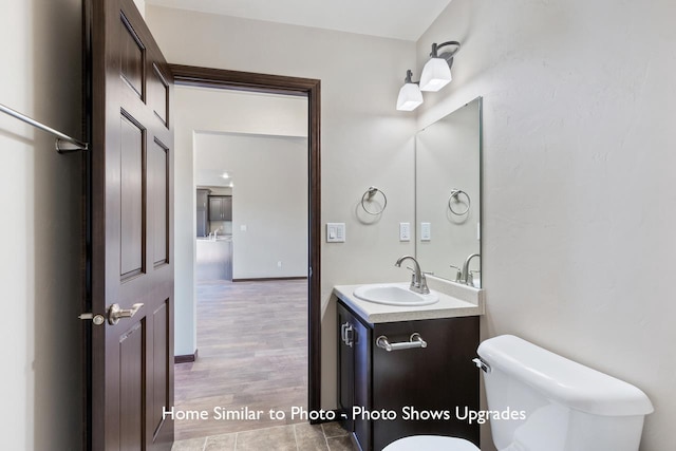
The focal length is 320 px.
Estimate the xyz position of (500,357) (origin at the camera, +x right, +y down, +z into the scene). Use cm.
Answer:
(57, 47, 113)

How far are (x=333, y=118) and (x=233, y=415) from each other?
6.68 feet

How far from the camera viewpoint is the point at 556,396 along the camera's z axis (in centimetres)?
91

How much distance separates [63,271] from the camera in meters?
1.06

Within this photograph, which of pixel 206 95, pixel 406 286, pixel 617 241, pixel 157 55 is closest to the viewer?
pixel 617 241

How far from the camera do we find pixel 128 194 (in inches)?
46.9

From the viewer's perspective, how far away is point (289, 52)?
1998mm

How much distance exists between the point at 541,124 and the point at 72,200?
5.77 feet

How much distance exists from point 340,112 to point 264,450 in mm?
2032

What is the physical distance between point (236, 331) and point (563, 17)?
383 centimetres

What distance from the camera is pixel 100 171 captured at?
100cm

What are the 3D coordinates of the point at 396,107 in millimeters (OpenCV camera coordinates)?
(390, -786, 2137)

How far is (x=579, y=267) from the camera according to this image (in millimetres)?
1109

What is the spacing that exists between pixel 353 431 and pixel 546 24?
208 cm

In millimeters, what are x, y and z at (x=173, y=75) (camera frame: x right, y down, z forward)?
(-935, -854, 1831)

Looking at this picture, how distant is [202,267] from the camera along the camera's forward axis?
23.5ft

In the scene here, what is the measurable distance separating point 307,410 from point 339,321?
0.64 metres

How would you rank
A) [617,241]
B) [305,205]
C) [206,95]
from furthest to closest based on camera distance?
[305,205]
[206,95]
[617,241]

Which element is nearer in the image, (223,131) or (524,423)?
(524,423)

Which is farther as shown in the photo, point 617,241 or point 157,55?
point 157,55

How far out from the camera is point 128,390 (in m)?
1.23

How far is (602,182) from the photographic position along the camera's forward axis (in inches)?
40.6
